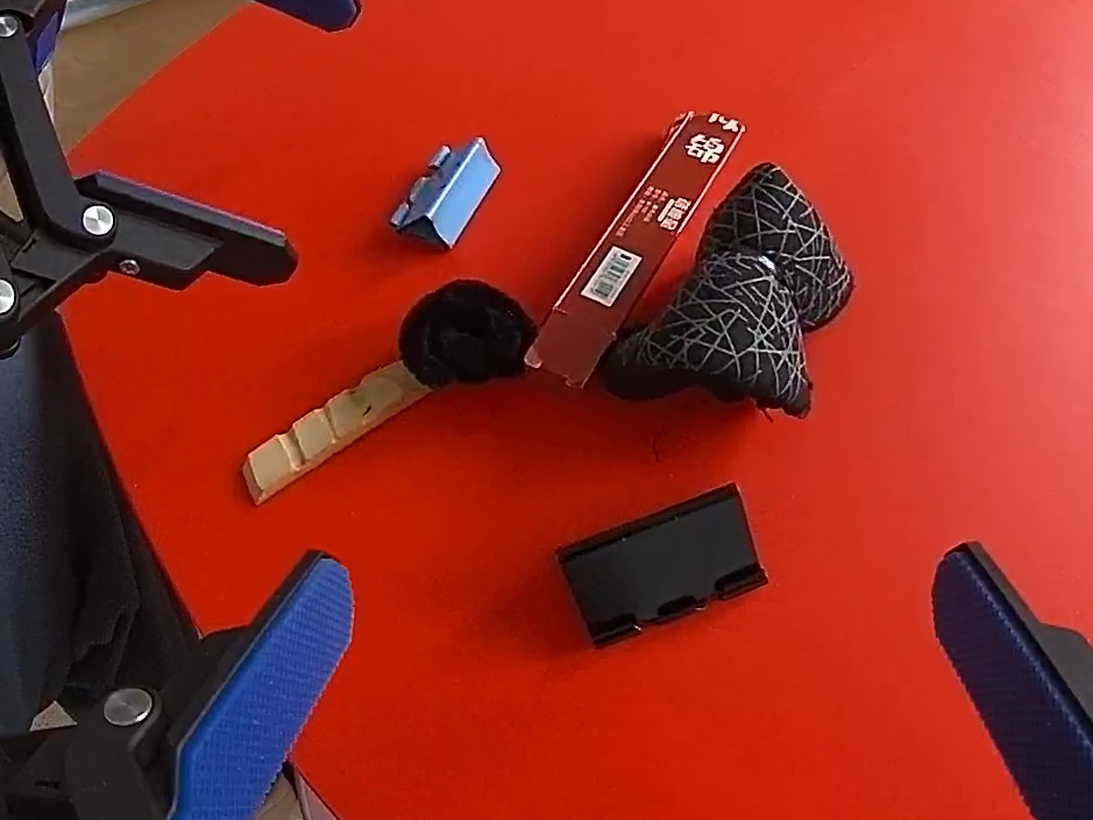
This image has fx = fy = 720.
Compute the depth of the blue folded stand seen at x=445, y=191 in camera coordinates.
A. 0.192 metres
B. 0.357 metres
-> A. 0.192 metres
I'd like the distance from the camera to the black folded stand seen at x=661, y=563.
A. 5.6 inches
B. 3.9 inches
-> A. 5.6 inches
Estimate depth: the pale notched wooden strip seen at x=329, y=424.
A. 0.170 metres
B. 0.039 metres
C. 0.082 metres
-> A. 0.170 metres
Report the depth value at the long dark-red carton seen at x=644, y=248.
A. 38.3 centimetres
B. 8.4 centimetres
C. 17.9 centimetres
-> C. 17.9 centimetres
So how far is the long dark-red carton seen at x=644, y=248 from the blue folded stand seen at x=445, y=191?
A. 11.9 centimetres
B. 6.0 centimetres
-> B. 6.0 centimetres
